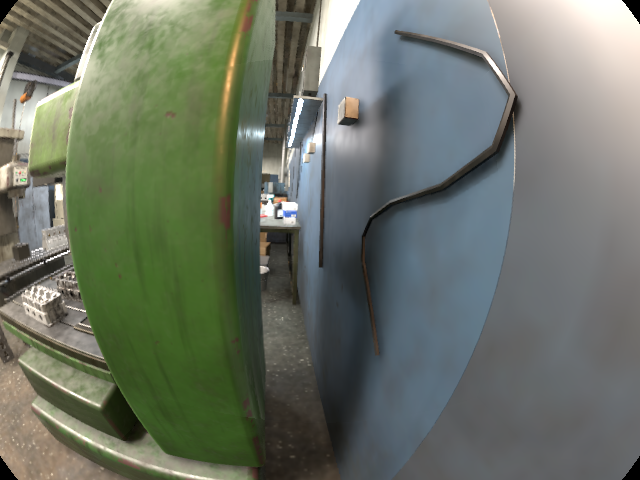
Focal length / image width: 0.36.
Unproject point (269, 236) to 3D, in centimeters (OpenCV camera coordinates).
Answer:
(-111.9, -7.8, 507.4)

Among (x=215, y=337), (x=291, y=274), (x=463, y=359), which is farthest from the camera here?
(x=291, y=274)

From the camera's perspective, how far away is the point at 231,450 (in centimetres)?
47.7

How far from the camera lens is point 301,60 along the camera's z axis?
3947 millimetres

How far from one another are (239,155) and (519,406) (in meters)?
0.549

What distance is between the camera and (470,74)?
0.219 metres

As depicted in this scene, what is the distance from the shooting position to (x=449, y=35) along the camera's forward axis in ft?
0.759

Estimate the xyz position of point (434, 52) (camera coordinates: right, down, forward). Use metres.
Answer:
(0.202, -0.331, 0.281)

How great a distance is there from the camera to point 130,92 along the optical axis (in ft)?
0.837

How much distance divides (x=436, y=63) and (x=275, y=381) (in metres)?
1.740

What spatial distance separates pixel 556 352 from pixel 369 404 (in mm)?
558

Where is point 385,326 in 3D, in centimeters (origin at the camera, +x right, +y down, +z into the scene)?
(15.2, 20.1, 50.0)

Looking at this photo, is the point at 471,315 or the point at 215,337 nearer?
the point at 471,315

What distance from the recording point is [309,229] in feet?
6.160

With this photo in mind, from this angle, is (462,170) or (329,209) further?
(329,209)

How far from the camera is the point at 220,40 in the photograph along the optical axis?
0.874 ft

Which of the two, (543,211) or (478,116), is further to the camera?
(478,116)

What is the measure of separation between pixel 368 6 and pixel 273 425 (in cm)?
198.4

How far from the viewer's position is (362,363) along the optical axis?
24.45 inches

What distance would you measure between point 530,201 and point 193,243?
0.457 m

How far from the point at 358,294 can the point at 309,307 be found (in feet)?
3.859

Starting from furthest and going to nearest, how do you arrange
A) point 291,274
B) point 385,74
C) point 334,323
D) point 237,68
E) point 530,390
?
point 291,274 → point 334,323 → point 385,74 → point 237,68 → point 530,390

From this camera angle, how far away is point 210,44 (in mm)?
265
